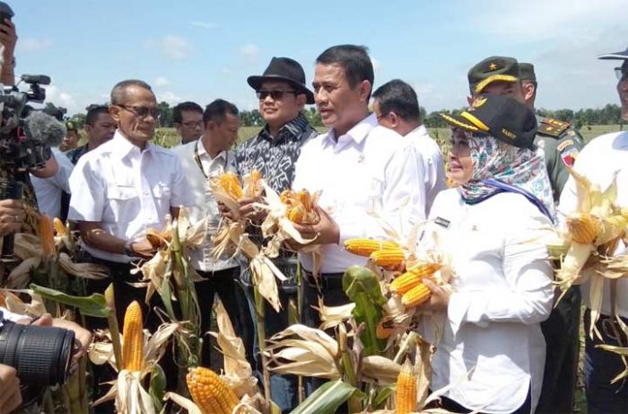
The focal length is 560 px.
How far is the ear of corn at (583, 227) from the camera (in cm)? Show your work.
Edges: (567, 228), (600, 228)
Actual size ≈ 11.0 cm
Apparent size = 600 - 567 = 33 px
Depth = focal length × actual size / apparent size = 560 × 11.0 / 33 = 186.7 cm
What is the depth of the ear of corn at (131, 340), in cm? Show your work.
Edges: (133, 301), (132, 372)
Actual size ≈ 24.3 cm
Apparent size = √((133 - 132)² + (372 - 301)²) = 71 px
Depth = focal length × actual size / apparent size = 560 × 24.3 / 71 = 191.7 cm
